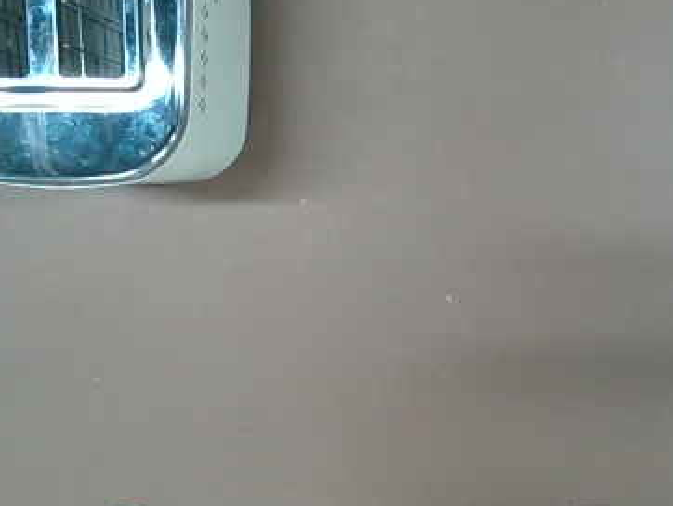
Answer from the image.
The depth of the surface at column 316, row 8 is 56.3 centimetres.
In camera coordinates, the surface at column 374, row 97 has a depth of 56.7 centimetres.
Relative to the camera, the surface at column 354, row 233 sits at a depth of 58.0 centimetres.
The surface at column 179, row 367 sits 60.7 centimetres from the camera.
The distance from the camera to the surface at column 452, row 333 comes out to 58.1 centimetres.
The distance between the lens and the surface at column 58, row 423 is 62.2 centimetres.
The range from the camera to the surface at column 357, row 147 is 57.2 centimetres.
